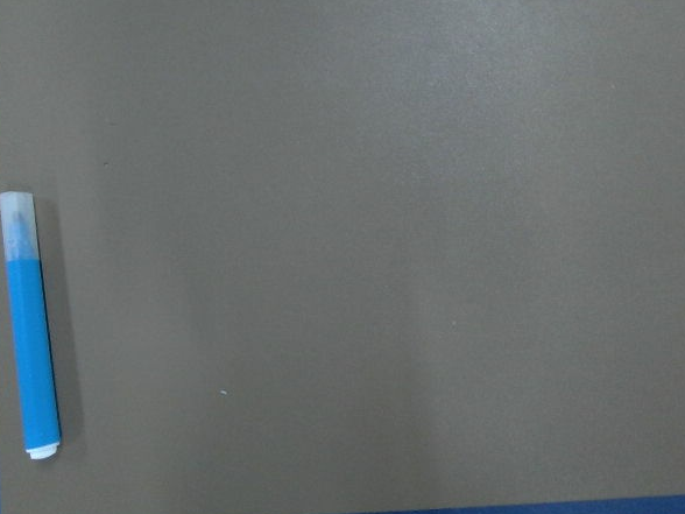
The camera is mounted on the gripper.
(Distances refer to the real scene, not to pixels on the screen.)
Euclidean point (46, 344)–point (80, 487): 7.4 cm
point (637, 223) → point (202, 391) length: 22.2 cm
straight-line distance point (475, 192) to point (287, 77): 11.1 cm
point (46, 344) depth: 26.9 cm
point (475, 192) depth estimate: 25.8 cm
